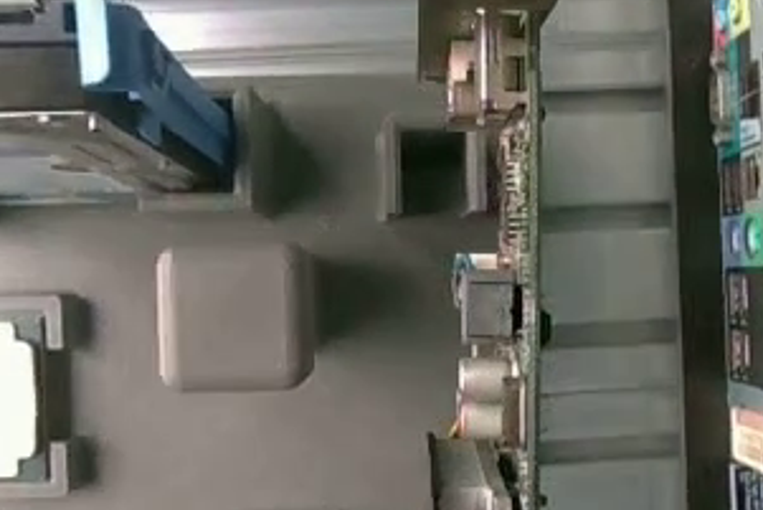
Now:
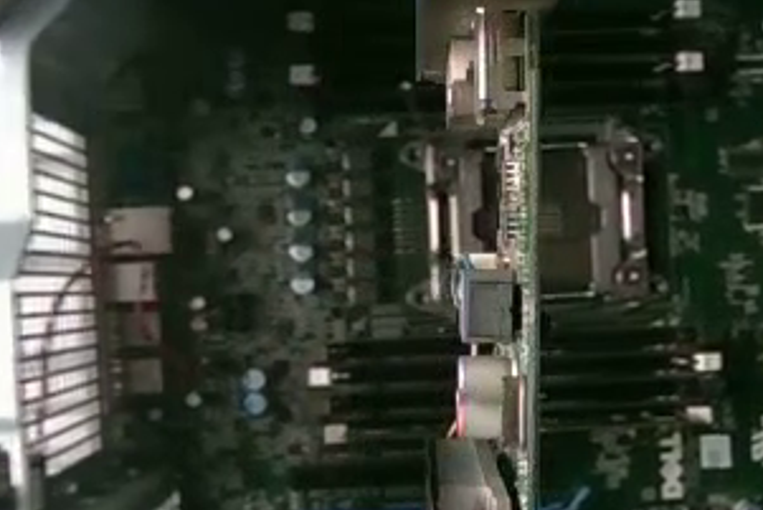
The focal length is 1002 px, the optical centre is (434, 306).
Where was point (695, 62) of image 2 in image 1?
out of view
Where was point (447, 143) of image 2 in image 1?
out of view
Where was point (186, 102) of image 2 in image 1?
out of view
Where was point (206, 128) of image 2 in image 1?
out of view
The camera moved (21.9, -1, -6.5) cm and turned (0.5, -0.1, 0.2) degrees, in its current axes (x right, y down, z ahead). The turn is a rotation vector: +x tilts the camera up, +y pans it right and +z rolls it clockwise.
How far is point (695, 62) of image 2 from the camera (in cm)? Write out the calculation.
Same point in image 1: out of view, so can't triangulate
Depth ≈ 38.0 cm
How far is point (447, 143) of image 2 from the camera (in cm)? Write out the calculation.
Same point in image 1: out of view, so can't triangulate
Depth ≈ 38.8 cm
